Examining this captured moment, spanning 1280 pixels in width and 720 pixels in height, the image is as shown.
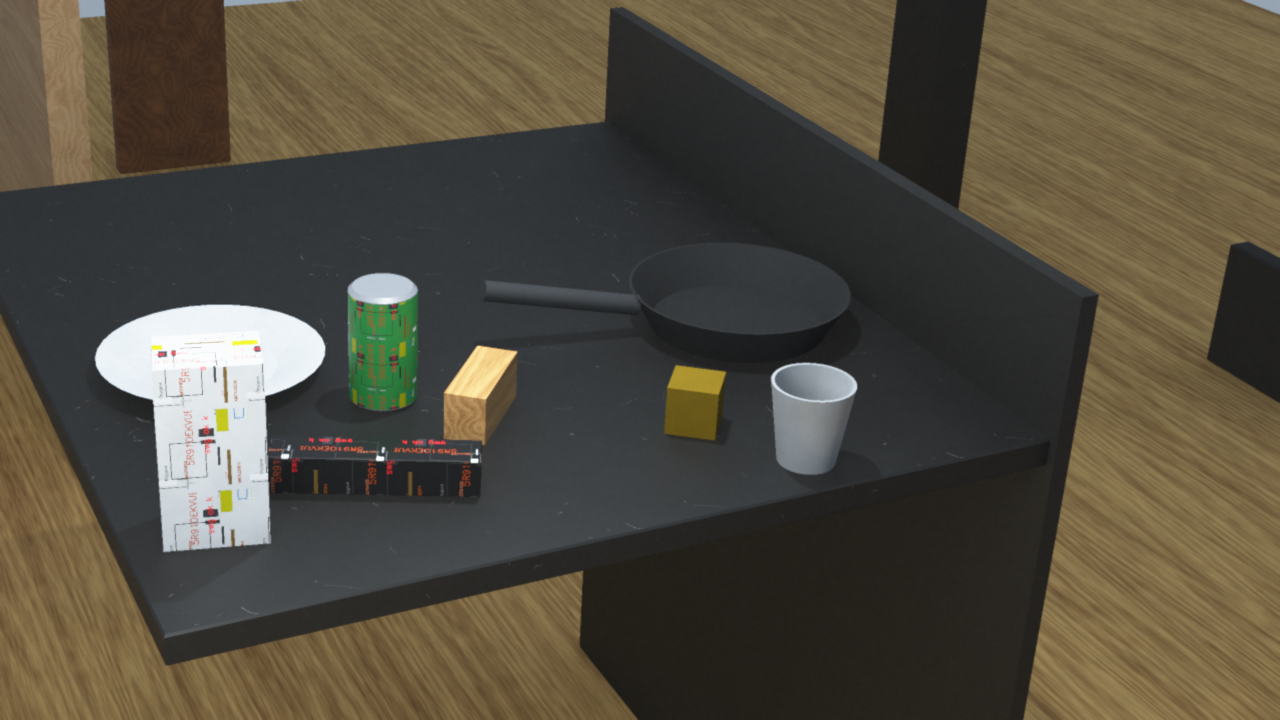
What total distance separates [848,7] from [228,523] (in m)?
5.236

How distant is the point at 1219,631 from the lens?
125.16 inches

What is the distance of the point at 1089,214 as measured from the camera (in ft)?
16.030

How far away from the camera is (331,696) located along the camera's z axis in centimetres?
288.6

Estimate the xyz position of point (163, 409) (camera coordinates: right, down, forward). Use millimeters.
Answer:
(-386, 40, 1532)

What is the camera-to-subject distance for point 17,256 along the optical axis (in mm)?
2116

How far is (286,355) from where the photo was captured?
6.283ft

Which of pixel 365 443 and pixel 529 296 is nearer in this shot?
pixel 365 443

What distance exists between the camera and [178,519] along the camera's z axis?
1580mm

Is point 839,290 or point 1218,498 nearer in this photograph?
point 839,290

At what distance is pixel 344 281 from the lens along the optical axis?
2104mm

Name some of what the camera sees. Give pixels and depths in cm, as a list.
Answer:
- cup (810,415): 173.1 cm
- can (382,342): 179.6 cm

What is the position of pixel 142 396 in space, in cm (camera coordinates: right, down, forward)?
(-47.3, 3.5, 179.5)

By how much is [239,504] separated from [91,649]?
1.507 metres

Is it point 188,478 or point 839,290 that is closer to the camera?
point 188,478

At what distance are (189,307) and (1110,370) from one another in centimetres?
256.0

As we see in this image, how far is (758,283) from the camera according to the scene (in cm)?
213.8

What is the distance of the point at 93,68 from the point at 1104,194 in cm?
289.7
